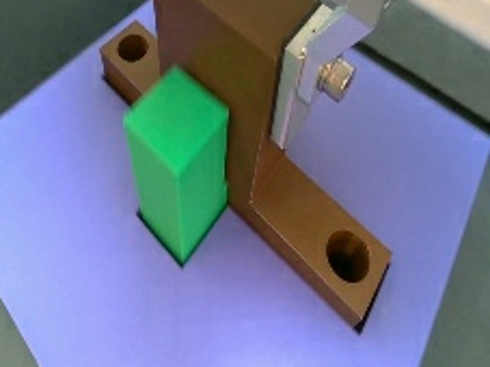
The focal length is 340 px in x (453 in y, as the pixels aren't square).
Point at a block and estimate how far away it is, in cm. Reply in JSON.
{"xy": [175, 132], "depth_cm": 12.7}
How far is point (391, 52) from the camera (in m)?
0.30
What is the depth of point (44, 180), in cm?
18.0
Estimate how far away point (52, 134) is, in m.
0.20
